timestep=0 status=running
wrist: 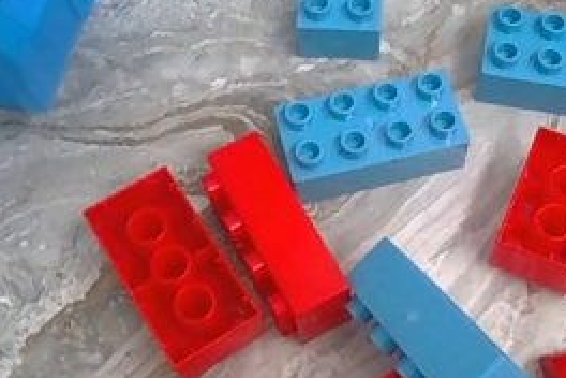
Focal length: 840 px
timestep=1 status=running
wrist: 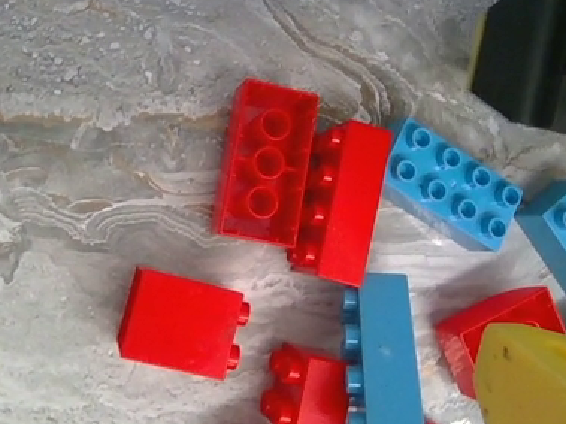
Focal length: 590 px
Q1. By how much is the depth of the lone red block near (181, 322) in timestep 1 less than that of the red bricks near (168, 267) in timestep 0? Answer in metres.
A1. 0.065 m.

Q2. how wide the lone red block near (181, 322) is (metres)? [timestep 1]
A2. Around 0.042 m.

